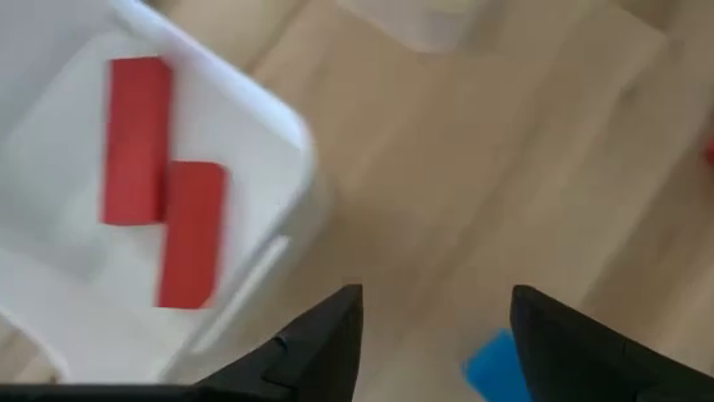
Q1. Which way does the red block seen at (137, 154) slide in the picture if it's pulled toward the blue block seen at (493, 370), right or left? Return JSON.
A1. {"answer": "right"}

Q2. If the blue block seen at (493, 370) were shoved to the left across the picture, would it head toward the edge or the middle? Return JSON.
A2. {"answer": "the middle"}

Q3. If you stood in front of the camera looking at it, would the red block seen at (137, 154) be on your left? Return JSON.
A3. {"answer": "no"}

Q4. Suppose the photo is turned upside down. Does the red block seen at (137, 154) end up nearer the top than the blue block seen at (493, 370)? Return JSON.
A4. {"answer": "no"}

